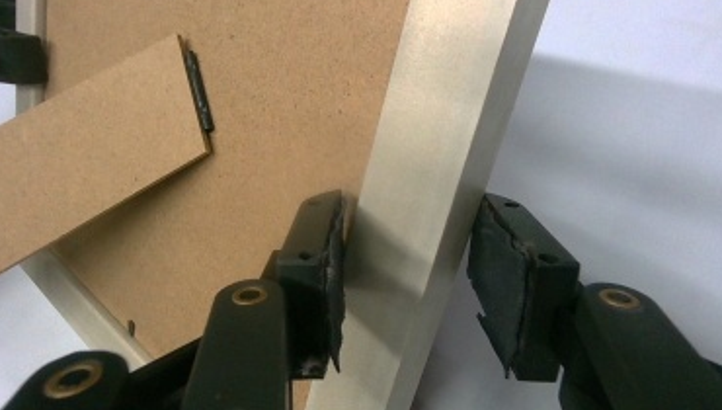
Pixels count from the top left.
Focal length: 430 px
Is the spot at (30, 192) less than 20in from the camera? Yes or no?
Yes.
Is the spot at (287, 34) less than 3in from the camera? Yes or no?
No.
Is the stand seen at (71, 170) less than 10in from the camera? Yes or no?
Yes.
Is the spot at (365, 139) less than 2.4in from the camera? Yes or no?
No.
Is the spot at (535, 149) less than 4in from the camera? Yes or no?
No.
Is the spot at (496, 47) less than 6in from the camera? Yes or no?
Yes.
